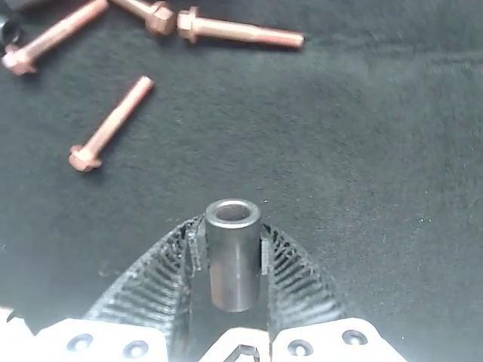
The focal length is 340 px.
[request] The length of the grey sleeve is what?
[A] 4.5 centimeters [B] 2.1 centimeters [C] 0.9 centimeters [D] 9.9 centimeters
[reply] A
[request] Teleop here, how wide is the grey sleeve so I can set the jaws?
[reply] 2.0 centimeters
